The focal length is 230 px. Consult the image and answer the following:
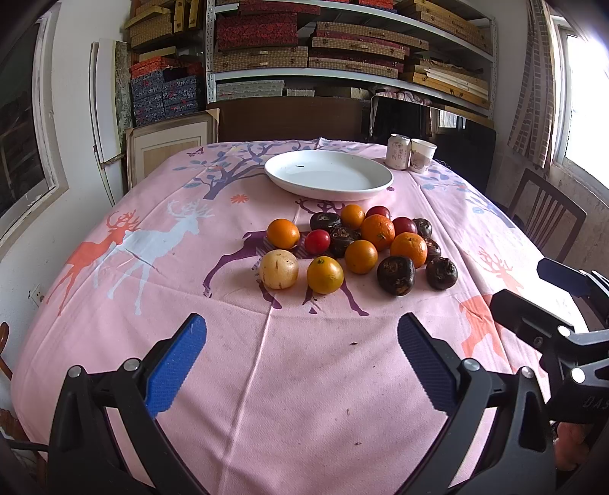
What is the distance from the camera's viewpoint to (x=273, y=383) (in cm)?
15.9

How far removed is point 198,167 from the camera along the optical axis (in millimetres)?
534

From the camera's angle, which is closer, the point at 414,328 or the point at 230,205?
the point at 414,328

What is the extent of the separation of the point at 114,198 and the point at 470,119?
237.8cm

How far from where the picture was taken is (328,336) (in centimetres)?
19.6

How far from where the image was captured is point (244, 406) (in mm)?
142

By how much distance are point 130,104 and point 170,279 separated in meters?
1.643

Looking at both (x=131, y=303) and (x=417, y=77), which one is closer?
(x=131, y=303)

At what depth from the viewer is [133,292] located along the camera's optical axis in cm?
21.8

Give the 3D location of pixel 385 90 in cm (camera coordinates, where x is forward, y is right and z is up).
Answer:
(112.5, 51.3, 98.5)

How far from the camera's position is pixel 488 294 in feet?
0.736

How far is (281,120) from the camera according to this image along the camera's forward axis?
1.168m

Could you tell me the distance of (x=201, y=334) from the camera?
0.338 ft

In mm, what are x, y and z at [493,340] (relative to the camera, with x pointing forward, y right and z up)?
(172, 204, -95)

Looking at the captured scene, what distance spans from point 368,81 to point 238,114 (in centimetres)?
77.5

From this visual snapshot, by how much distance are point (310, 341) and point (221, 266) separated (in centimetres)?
13.8

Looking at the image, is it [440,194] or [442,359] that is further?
[440,194]

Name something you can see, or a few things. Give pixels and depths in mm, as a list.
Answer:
- pink deer-print cloth (152, 244): 286 mm
- pale yellow fruit (279, 269): 226 mm
- white plate (328, 174): 483 mm
